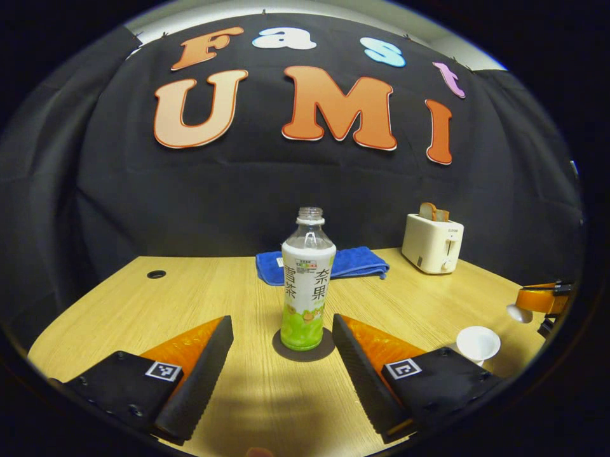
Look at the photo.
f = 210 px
Input: Find a dark round coaster. Give the pixel, then the depth in cm. Write "skip" for anything that's not in the picture.
Output: (326, 351), 10.8 centimetres
Input: Find a folded blue towel. Give the pixel, then the depth in cm. Write "skip" for anything that's not in the picture.
Output: (356, 261), 24.7 centimetres
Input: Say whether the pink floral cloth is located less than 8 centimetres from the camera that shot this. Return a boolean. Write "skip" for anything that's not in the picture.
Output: skip
